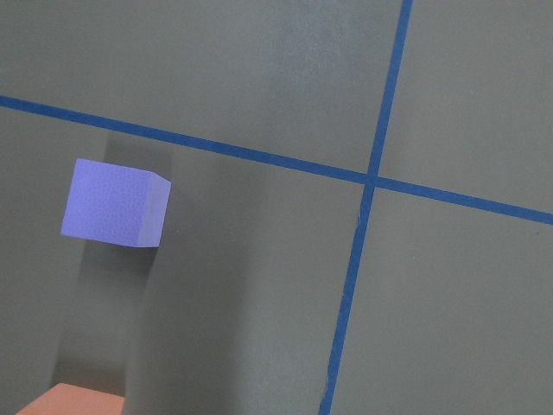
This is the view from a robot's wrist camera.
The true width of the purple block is 7.8 centimetres.
